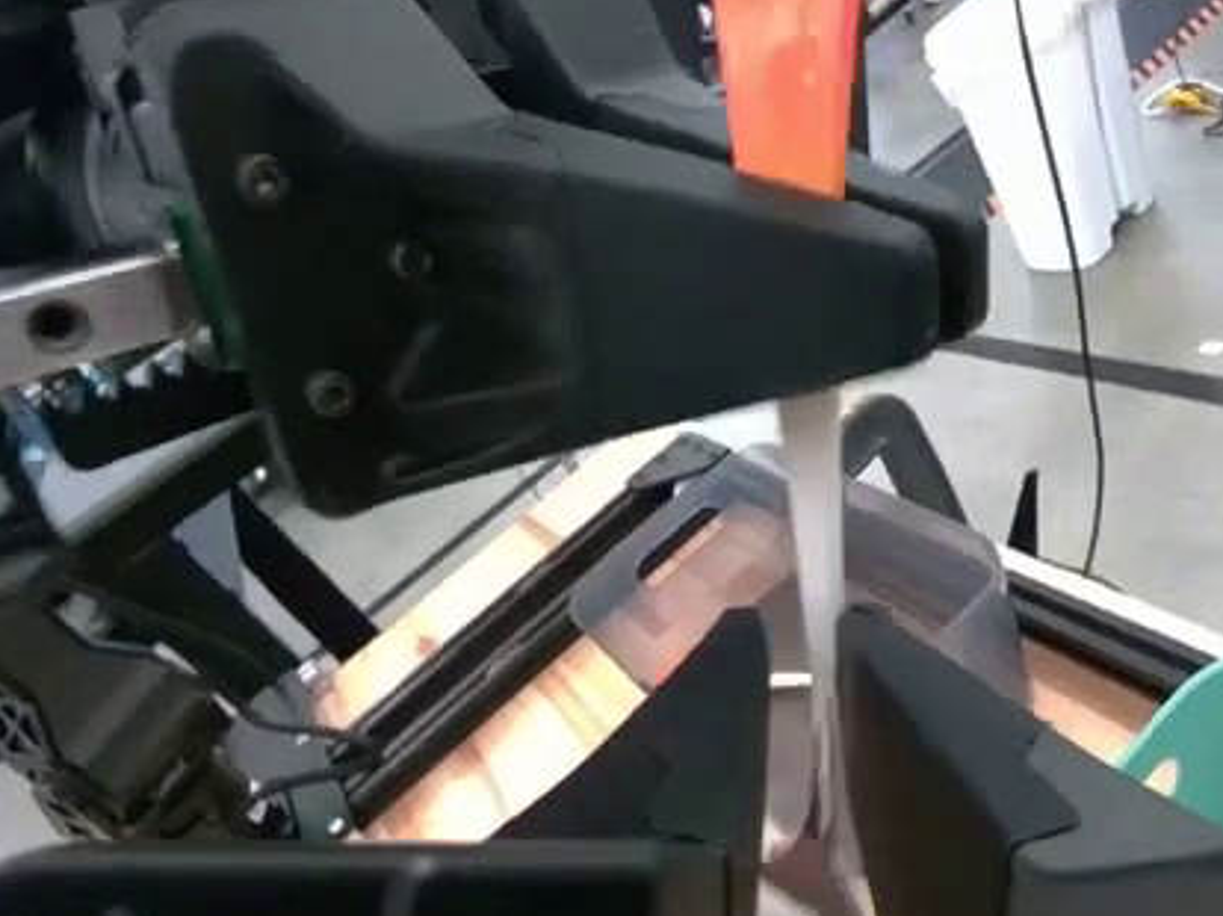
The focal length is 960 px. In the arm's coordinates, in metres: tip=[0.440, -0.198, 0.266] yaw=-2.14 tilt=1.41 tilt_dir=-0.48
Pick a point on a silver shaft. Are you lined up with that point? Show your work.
Silver shaft: at (816, 518)
Spot straight below the gripper: (811, 639)
Error right in the picture ≈ 0.006 m
Error up in the picture ≈ 0.003 m
Picture right, in the arm's axes = (cos(yaw), sin(yaw)) = (cos(-2.14), sin(-2.14)) = (-0.539, -0.842)
Picture up, in the arm's axes = (-sin(yaw), cos(yaw)) = (0.842, -0.539)
Move = error right × picture right + error up × picture up = 0.006 × (-0.539, -0.842) + 0.003 × (0.842, -0.539) = (-0.001, -0.007) m
Goal = tip + move = (0.440, -0.198) + (-0.001, -0.007) = (0.439, -0.205) m
Length of the move = √((-0.001)² + (-0.007)²) = 0.007 m
Lined up (within 0.02 m)? 0.007 < 0.02, so yes
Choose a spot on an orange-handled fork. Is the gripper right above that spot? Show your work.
Orange-handled fork: at (787, 60)
Spot straight below the gripper: (811, 639)
Error right in the picture ≈ 0.024 m (measured in the arm's xy plane; from this camera angle, the point appears left of the landing spot)
Error up in the picture ≈ 0.012 m
Picture right, in the arm's axes = (cos(yaw), sin(yaw)) = (cos(-2.14), sin(-2.14)) = (-0.539, -0.842)
Picture up, in the arm's axes = (-sin(yaw), cos(yaw)) = (0.842, -0.539)
Move = error right × picture right + error up × picture up = 0.024 × (-0.539, -0.842) + 0.012 × (0.842, -0.539) = (-0.003, -0.027) m
Goal = tip + move = (0.440, -0.198) + (-0.003, -0.027) = (0.437, -0.225) m
Length of the move = √((-0.003)² + (-0.027)²) = 0.027 m
Lined up (within 0.02 m)? 0.027 ≥ 0.02, so no
